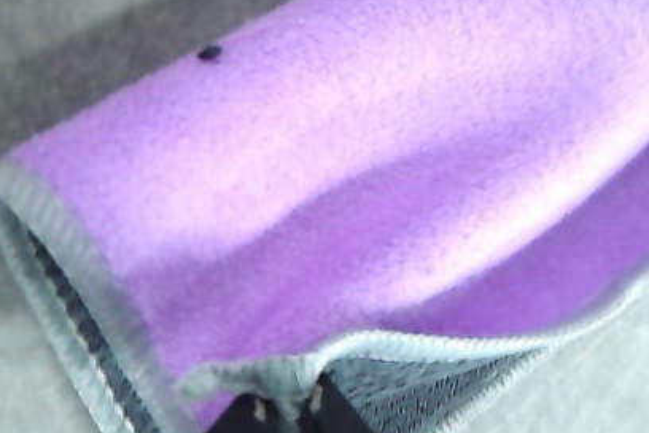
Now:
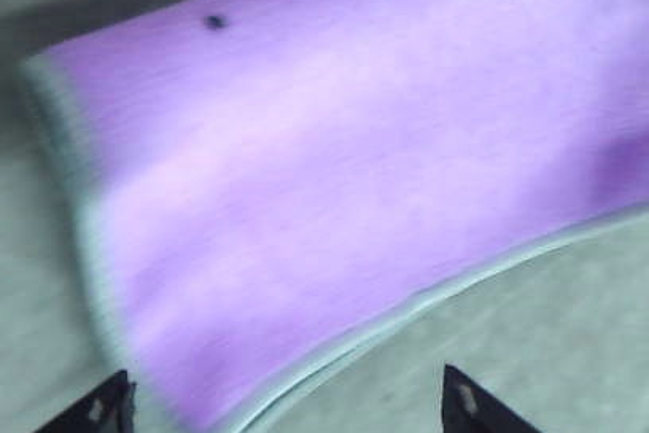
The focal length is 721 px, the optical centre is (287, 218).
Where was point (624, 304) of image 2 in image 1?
out of view
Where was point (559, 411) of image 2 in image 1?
out of view
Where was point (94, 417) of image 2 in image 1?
on the gripper
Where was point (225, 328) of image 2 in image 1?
out of view
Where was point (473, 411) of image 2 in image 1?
on the gripper
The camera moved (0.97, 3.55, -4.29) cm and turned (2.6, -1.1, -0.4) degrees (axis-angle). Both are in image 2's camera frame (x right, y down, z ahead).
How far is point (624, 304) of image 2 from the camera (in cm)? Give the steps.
Same point in image 1: out of view, so can't triangulate
Depth ≈ 34.1 cm
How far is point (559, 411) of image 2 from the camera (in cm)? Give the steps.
Same point in image 1: out of view, so can't triangulate
Depth ≈ 33.2 cm
